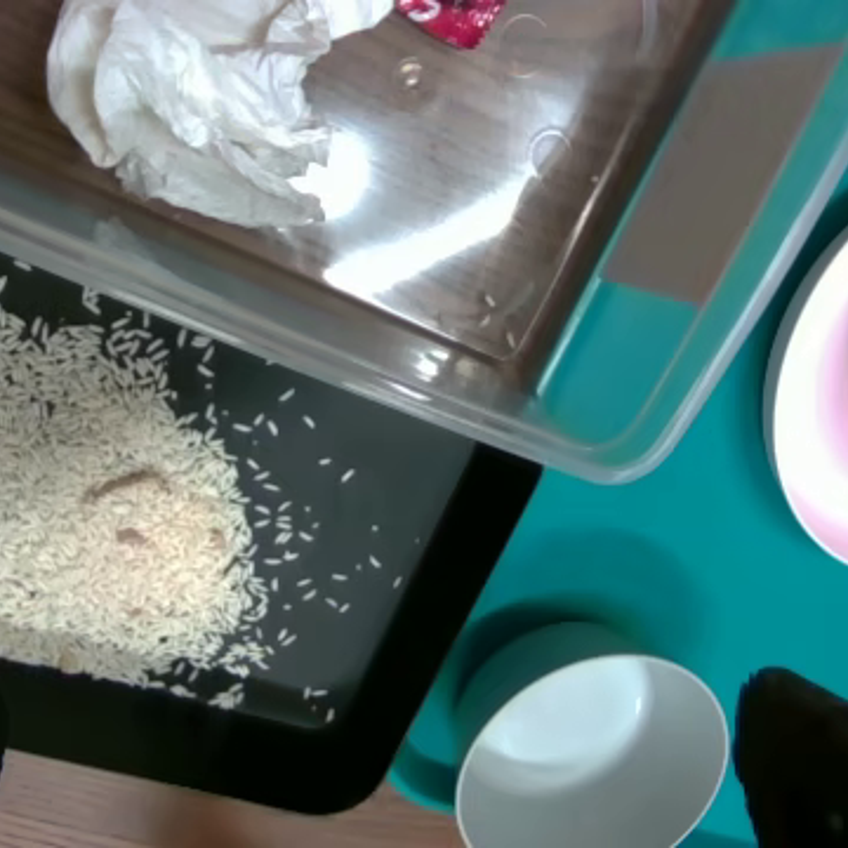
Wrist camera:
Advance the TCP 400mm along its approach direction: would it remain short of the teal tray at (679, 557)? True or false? False
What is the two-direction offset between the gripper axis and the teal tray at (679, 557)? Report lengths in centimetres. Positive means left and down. [-13.8, 13.3]
